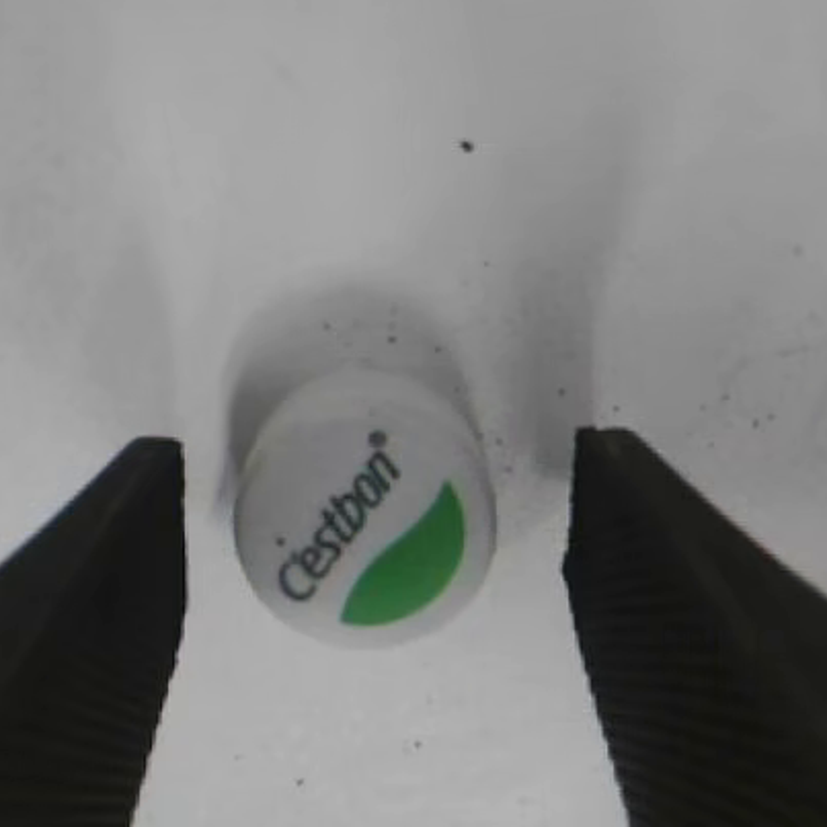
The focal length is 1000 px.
From this photo, how wide is the white cap near column 368, row 530 (m)? Return JSON.
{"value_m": 0.029}
the depth at the white cap near column 368, row 530 (m)? Return JSON.
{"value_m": 0.112}
